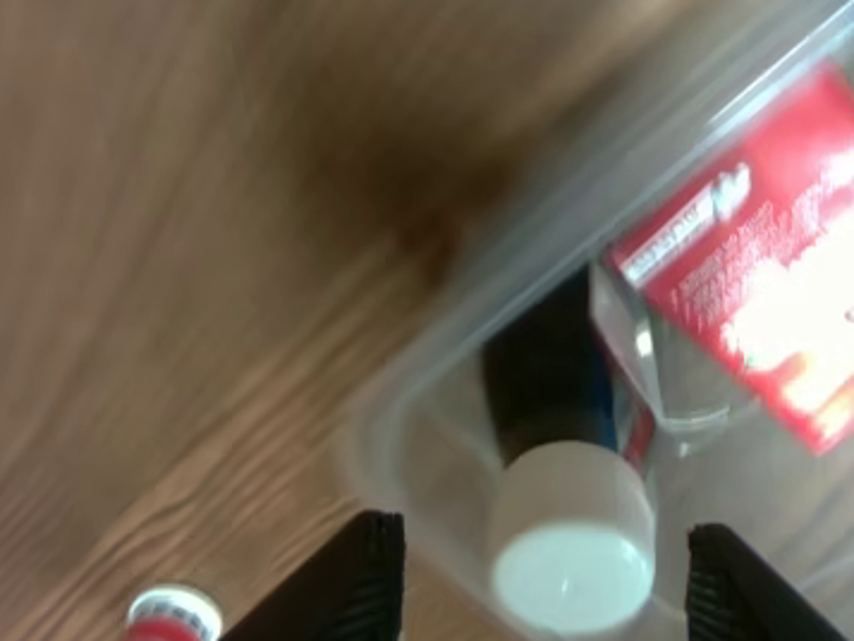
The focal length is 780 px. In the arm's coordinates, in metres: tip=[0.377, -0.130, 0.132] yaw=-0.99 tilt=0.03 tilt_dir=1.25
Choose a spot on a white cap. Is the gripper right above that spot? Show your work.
White cap: at (572, 517)
Where the gripper would land: (547, 187)
Error right in the picture ≈ 0.006 m
Error up in the picture ≈ -0.020 m
Picture right, in the arm's axes = (cos(yaw), sin(yaw)) = (cos(-0.99), sin(-0.99)) = (0.549, -0.836)
Picture up, in the arm's axes = (-sin(yaw), cos(yaw)) = (0.836, 0.549)
Move = error right × picture right + error up × picture up = 0.006 × (0.549, -0.836) + (-0.020) × (0.836, 0.549) = (-0.013, -0.016) m
New position = tip + move = (0.377, -0.130) + (-0.013, -0.016) = (0.364, -0.146) m
Length of the move = √((-0.013)² + (-0.016)²) = 0.021 m
Lined up (within 0.02 m)? 0.021 ≥ 0.02, so no
